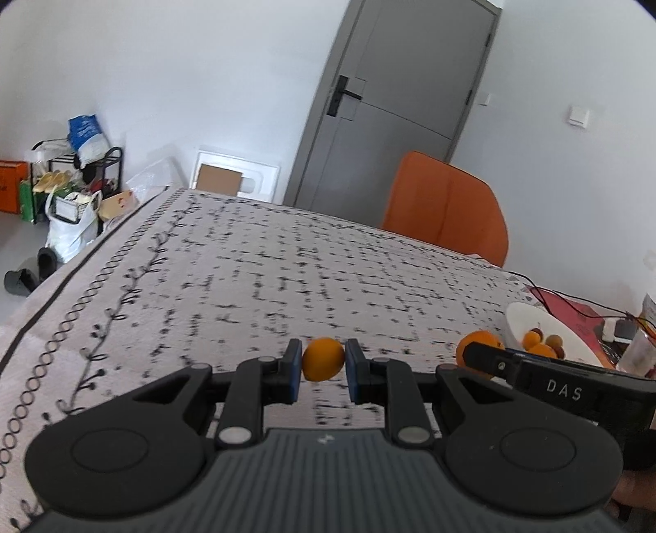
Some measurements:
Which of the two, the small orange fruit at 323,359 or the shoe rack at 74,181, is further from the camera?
the shoe rack
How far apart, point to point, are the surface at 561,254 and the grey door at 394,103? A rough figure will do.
approx. 115 centimetres
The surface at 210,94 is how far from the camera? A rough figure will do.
approx. 132 centimetres
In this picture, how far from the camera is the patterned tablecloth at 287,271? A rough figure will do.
approx. 31 centimetres
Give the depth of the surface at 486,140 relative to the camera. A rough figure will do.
approx. 135 centimetres
